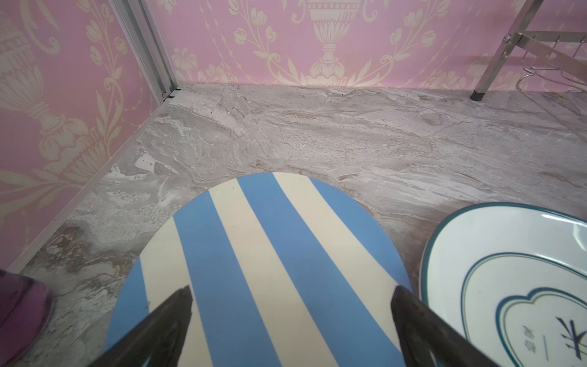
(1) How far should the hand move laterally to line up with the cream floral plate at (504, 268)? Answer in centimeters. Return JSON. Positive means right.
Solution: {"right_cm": 16.8}
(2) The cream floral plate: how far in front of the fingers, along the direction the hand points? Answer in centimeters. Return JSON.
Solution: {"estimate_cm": 5.1}
